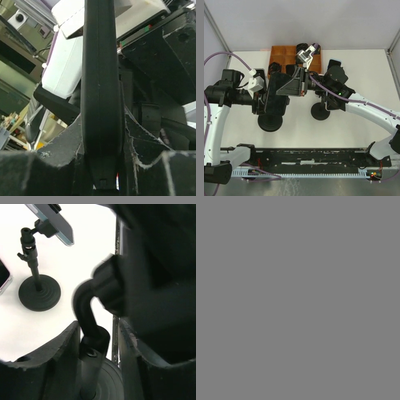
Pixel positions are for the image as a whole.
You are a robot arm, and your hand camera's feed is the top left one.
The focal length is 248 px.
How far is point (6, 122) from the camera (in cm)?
459.3
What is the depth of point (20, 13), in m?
0.700
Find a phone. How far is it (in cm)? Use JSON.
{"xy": [101, 74], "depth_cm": 9.2}
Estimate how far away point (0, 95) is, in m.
4.888
